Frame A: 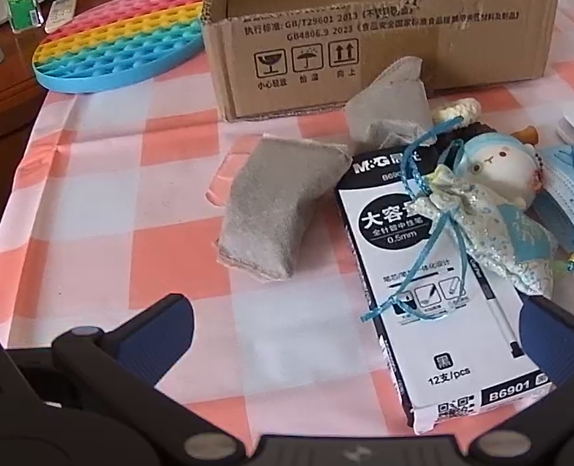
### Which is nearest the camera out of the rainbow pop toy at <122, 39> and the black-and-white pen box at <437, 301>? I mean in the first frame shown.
black-and-white pen box

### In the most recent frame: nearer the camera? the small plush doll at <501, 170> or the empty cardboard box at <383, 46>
small plush doll

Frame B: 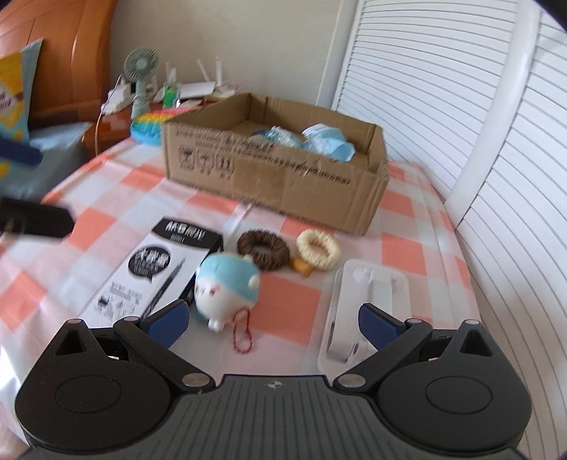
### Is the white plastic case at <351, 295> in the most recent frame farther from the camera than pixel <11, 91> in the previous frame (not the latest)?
no

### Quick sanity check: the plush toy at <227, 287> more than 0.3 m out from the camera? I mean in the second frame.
no

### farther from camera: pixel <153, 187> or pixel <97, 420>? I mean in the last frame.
pixel <153, 187>

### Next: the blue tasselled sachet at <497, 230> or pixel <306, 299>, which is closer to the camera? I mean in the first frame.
blue tasselled sachet at <497, 230>

